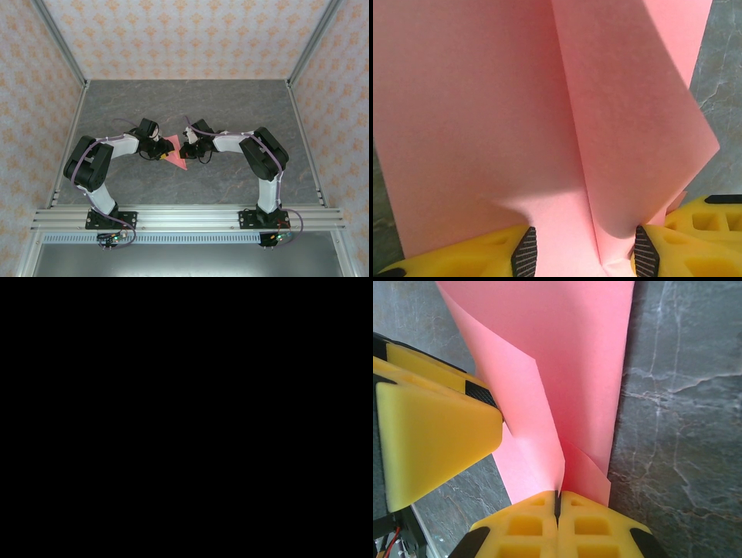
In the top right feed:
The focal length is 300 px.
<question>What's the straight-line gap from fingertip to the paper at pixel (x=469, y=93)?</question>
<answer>About 5.6 cm.</answer>
